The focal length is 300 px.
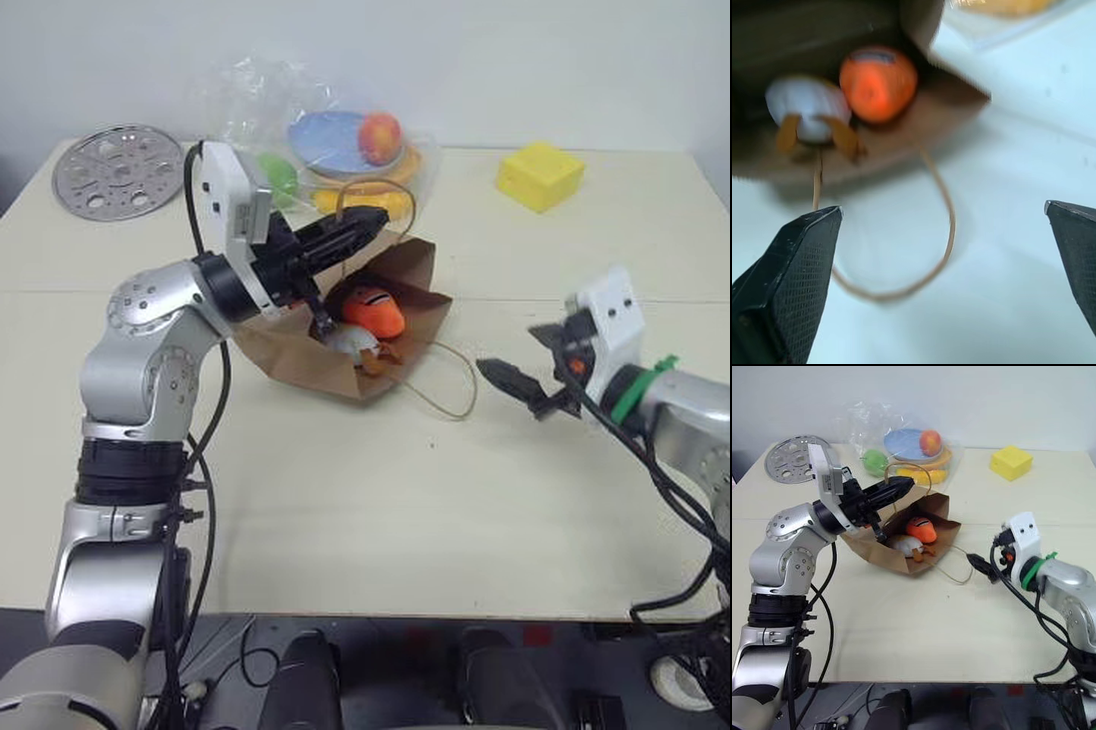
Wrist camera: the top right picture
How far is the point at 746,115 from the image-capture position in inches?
10.55

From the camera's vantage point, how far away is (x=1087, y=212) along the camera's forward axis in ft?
0.266

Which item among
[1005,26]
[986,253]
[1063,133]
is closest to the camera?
[986,253]

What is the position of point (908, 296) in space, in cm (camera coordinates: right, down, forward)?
(-0.3, 6.4, 16.7)

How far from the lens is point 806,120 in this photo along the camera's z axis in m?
0.222

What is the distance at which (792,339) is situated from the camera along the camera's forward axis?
65 millimetres

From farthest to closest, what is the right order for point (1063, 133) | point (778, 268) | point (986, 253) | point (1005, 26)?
point (1005, 26) → point (1063, 133) → point (986, 253) → point (778, 268)

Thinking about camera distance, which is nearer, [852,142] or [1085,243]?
[1085,243]

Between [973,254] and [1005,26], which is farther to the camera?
[1005,26]

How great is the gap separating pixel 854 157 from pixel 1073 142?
171 mm

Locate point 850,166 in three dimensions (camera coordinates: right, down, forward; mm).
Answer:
(-46, -11, 217)

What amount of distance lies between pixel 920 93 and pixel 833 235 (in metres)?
0.196

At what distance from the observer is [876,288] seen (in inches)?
6.83

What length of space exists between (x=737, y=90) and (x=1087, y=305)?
0.947 feet

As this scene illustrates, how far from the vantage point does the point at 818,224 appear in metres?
0.082

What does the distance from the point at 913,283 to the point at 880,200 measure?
0.068m

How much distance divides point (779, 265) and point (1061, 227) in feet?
0.263

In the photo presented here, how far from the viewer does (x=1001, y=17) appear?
37.9cm

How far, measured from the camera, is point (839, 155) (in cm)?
22.5

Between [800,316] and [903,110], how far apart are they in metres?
0.209

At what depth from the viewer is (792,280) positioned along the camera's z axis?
0.065 meters

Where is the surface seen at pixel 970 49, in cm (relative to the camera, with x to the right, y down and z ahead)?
(6.5, -15.1, 34.0)

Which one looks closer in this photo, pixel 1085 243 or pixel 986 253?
pixel 1085 243
